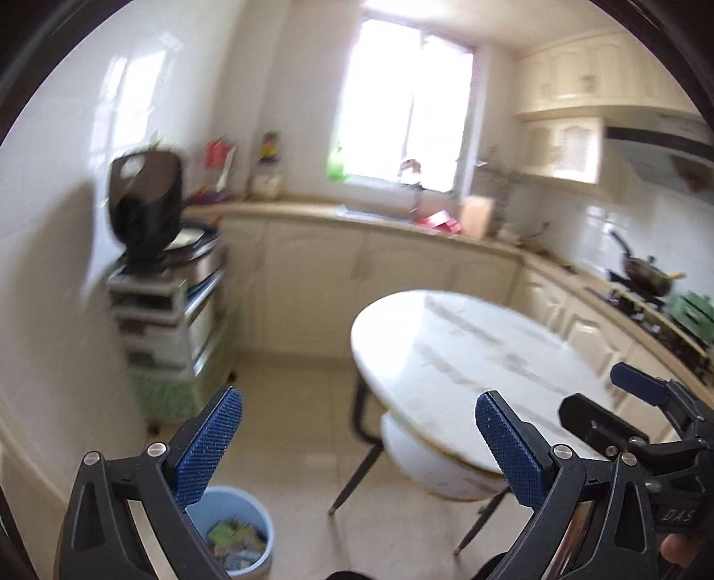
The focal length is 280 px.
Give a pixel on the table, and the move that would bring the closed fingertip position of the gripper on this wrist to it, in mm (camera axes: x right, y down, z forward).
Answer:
[469, 357], offset (221, 57, 423)

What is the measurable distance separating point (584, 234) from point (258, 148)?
6.911 feet

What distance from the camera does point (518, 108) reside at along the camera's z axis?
1380mm

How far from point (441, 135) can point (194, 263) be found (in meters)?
1.75

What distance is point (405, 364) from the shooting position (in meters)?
0.50

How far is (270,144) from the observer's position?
1335 millimetres

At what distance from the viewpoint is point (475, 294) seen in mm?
1430

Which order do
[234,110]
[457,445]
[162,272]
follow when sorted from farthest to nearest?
[234,110] > [162,272] > [457,445]

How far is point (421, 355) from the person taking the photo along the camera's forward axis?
534mm

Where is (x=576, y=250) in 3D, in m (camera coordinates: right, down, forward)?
(1.429, -0.422, 1.459)

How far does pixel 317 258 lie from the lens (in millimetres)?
1235

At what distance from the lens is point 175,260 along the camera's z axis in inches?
27.11

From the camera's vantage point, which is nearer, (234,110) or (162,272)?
(162,272)

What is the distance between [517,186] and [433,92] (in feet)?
3.02

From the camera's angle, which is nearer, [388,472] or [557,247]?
[388,472]

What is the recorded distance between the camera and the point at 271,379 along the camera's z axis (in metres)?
1.41

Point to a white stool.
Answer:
(429,464)

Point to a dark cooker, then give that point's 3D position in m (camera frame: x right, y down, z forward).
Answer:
[147,210], at (-0.576, -0.276, 0.554)

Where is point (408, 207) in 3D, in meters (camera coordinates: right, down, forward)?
(0.291, -0.678, 1.699)

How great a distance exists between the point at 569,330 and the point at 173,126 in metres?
1.86
